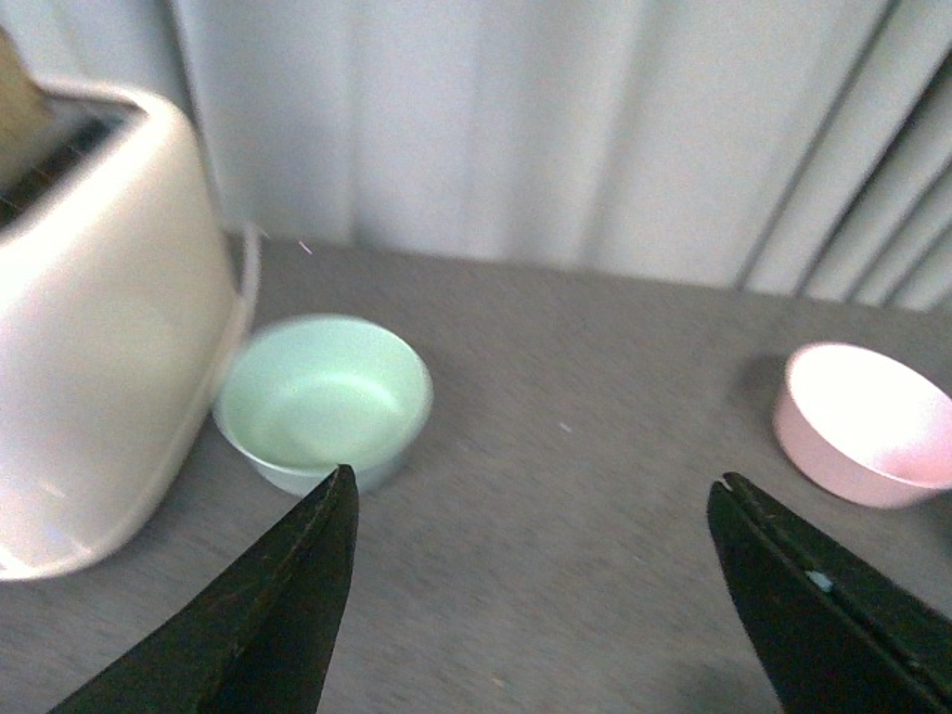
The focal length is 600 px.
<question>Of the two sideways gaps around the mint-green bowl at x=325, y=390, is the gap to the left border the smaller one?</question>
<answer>yes</answer>
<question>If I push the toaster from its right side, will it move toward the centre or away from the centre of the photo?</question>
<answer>away from the centre</answer>
